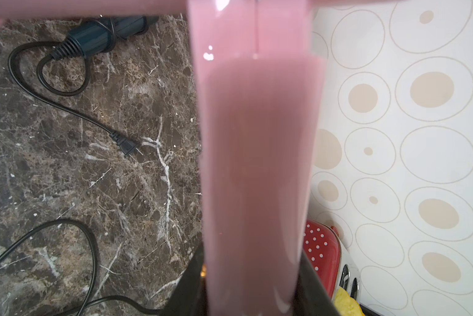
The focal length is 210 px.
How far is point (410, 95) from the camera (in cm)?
38.2
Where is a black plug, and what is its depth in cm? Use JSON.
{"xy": [126, 144], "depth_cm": 32.2}
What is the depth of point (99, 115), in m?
0.302
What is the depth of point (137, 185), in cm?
33.4
